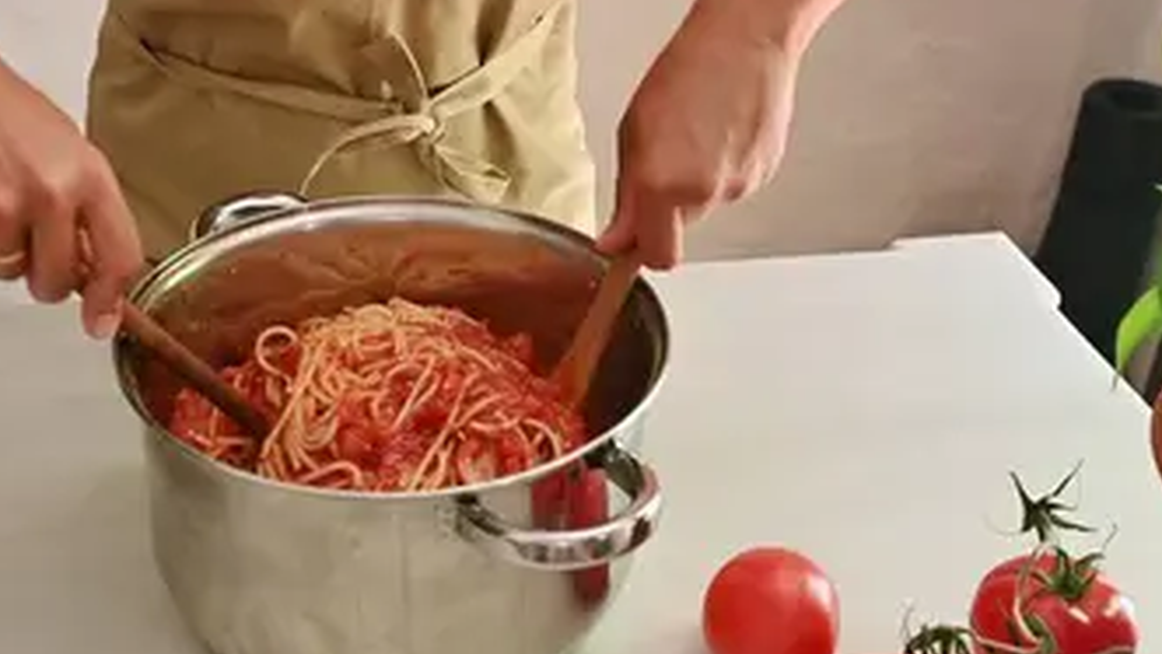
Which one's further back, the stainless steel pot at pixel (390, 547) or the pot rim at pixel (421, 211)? The pot rim.
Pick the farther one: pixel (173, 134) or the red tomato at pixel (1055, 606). Pixel (173, 134).
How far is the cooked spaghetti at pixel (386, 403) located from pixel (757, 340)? About 0.29 m.
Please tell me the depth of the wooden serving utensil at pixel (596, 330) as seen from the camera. About 1.27 m.
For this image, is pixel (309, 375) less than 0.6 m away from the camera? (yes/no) No.
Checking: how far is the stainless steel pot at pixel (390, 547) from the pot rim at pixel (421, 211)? About 0.22 m.
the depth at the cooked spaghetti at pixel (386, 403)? About 1.26 m.
